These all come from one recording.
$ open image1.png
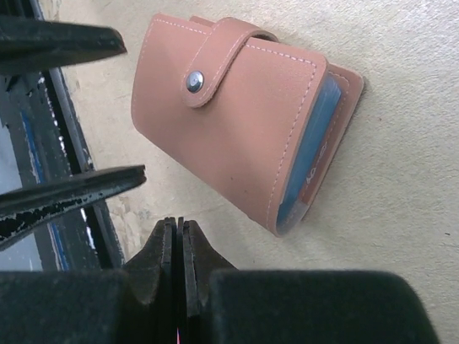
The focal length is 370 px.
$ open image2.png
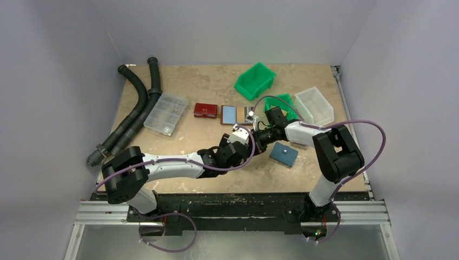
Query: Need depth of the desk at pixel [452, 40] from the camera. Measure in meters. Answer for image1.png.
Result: 0.119
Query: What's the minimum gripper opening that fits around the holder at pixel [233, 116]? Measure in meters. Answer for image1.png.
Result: 0.071
